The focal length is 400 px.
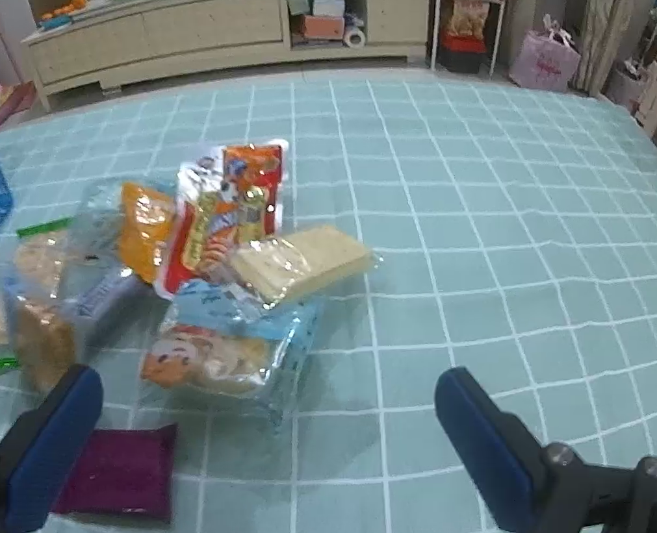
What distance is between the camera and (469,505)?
0.165 meters

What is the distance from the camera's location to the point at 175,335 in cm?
18.2

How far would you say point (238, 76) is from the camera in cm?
141.7

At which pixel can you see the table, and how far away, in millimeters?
(527,235), 289 millimeters

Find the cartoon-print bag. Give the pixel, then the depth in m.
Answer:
(227,351), 0.178 m

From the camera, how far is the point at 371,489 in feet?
0.568

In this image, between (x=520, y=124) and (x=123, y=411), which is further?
(x=520, y=124)

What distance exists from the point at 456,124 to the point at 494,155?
0.060m

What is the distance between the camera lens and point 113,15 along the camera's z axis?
1122mm

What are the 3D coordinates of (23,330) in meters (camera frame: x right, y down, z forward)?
(-0.156, 0.035, 0.158)

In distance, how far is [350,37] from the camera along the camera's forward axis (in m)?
1.409

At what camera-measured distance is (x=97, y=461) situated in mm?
164

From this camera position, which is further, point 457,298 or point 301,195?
point 301,195

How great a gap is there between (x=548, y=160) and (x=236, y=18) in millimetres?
1355

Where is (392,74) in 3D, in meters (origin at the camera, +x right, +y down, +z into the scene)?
(0.278, -0.757, 1.442)

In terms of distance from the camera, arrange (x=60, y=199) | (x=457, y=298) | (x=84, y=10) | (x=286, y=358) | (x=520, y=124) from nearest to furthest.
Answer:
1. (x=286, y=358)
2. (x=457, y=298)
3. (x=60, y=199)
4. (x=520, y=124)
5. (x=84, y=10)

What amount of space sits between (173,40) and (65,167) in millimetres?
1250

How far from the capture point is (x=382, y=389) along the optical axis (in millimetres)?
210

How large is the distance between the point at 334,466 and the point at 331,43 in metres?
1.603
